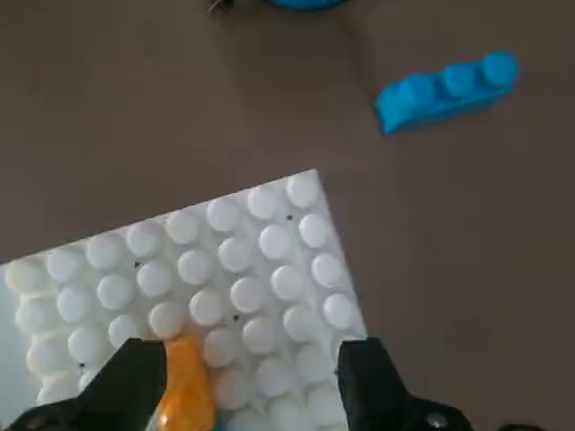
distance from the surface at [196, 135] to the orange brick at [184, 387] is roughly 7.8 inches
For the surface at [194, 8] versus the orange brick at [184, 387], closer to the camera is the orange brick at [184, 387].
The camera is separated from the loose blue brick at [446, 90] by 11.8 inches.
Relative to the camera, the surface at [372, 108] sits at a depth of 13.7 inches.
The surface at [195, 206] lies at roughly 12.4 inches from the camera.
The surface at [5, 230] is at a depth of 13.0 inches.
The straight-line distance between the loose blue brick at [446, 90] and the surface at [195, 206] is 8.2 inches.
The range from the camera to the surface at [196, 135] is 13.5 inches.
